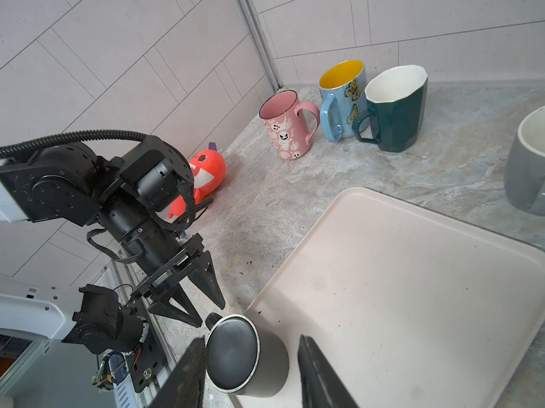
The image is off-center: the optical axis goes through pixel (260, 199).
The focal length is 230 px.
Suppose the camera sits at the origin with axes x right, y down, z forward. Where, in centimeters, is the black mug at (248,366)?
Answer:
(-0.3, 15.3, 25.7)
